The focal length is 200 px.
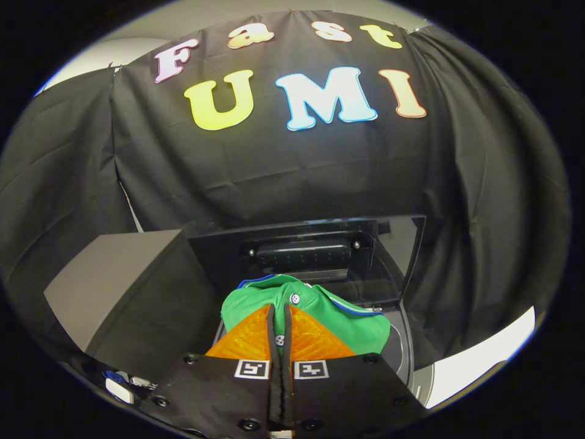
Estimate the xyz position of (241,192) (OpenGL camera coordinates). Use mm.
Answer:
(-230, 141, -869)

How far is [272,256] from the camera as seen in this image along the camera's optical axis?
0.287 m

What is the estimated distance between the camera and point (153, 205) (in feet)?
2.819

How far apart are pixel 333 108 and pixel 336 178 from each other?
1.111 feet

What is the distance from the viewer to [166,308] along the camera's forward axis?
0.237m

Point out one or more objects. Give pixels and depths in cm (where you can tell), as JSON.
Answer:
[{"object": "shirt", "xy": [309, 308]}, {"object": "washing machine", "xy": [406, 353], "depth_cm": 23.1}]

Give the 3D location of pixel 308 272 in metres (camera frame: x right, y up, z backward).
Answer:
(0.025, -0.096, -0.304)

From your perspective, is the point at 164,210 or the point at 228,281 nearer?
the point at 228,281

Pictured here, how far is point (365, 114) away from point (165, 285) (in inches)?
34.26

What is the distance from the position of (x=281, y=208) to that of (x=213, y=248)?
580 mm

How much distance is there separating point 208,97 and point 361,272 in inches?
37.99

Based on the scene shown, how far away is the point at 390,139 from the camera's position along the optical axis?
68.7 centimetres

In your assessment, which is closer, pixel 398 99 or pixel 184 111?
pixel 398 99

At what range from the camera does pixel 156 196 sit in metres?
0.844

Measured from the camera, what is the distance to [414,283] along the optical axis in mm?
1002

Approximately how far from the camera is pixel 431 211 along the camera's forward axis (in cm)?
80.0

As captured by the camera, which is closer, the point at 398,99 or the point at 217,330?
the point at 217,330

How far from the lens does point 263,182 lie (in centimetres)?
84.0
